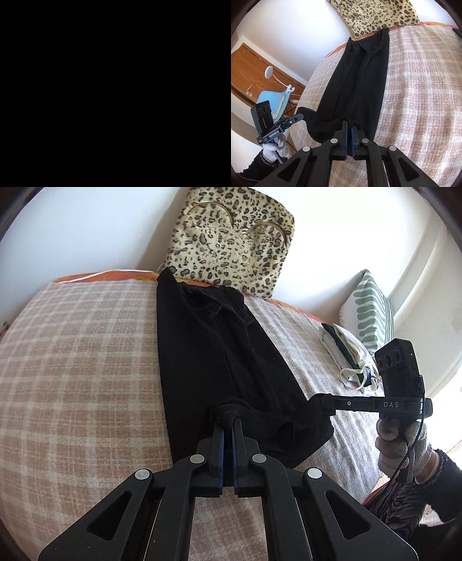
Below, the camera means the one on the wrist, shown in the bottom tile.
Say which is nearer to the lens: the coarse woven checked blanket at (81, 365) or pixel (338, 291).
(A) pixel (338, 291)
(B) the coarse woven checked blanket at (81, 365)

(B)

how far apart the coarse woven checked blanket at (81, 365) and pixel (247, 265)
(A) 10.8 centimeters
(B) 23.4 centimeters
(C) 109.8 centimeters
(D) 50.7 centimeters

(D)

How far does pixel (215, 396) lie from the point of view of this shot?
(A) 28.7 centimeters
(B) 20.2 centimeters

(B)

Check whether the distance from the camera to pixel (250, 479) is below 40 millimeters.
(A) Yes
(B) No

(B)

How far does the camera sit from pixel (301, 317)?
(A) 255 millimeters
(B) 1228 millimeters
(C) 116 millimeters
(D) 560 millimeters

(D)

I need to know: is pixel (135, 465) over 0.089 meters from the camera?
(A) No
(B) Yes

(B)

